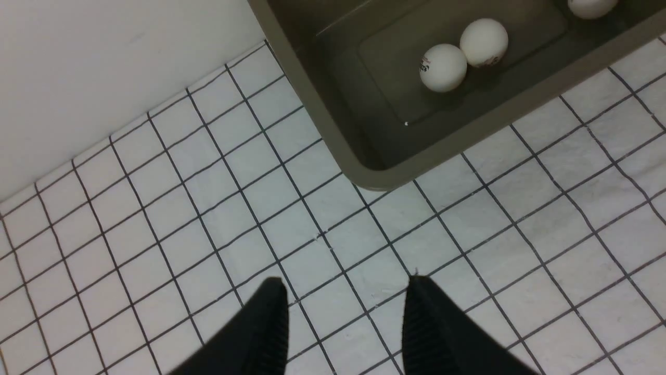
Determine the physical width of the table tennis ball at <443, 61>.
1: 2.4 centimetres
2: 3.9 centimetres
Answer:
2
